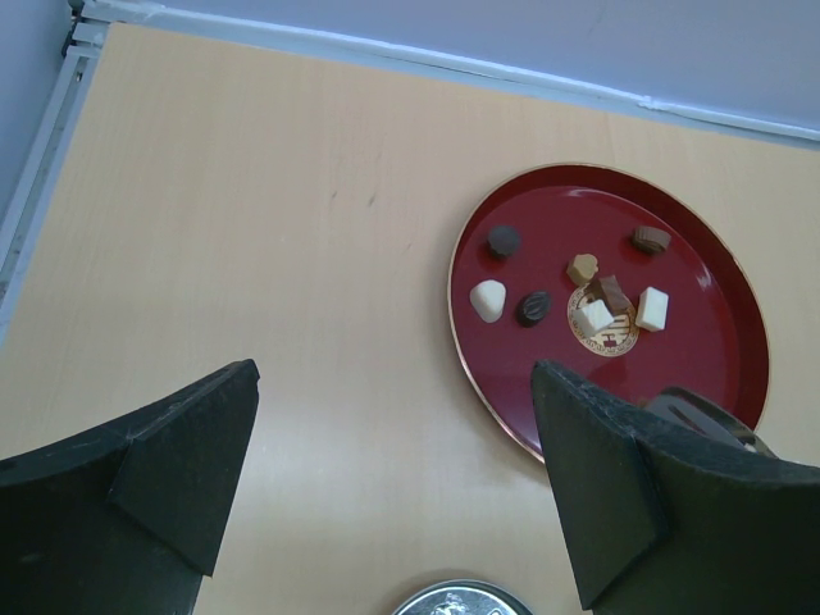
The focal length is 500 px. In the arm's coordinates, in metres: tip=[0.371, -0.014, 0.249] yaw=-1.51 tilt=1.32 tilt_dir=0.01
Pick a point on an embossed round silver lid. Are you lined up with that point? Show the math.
Embossed round silver lid: at (463, 596)
Going straight down, the gripper lands at: (342, 470)
Gap right in the picture ≈ 0.087 m
Gap up in the picture ≈ -0.081 m
Picture right, in the arm's axes = (cos(yaw), sin(yaw)) = (cos(-1.51), sin(-1.51)) = (0.061, -0.998)
Picture up, in the arm's axes = (-sin(yaw), cos(yaw)) = (0.998, 0.061)
Move = gap right · picture right + gap up · picture up = 0.087 · (0.061, -0.998) + (-0.081) · (0.998, 0.061) = (-0.076, -0.092) m
New position = tip + move = (0.371, -0.014) + (-0.076, -0.092) = (0.295, -0.106) m
Distance to move = √((-0.076)² + (-0.092)²) = 0.119 m
Lined up (within 0.02 m)? 0.119 ≥ 0.02, so no
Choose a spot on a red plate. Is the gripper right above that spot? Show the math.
Red plate: at (570, 210)
Going straight down, the gripper lands at: (342, 470)
Gap right in the picture ≈ 0.204 m
Gap up in the picture ≈ 0.244 m
Picture right, in the arm's axes = (cos(yaw), sin(yaw)) = (cos(-1.51), sin(-1.51)) = (0.061, -0.998)
Picture up, in the arm's axes = (-sin(yaw), cos(yaw)) = (0.998, 0.061)
Move = gap right · picture right + gap up · picture up = 0.204 · (0.061, -0.998) + 0.244 · (0.998, 0.061) = (0.256, -0.189) m
New position = tip + move = (0.371, -0.014) + (0.256, -0.189) = (0.627, -0.203) m
Distance to move = √(0.256² + (-0.189)²) = 0.318 m
Lined up (within 0.02 m)? 0.318 ≥ 0.02, so no
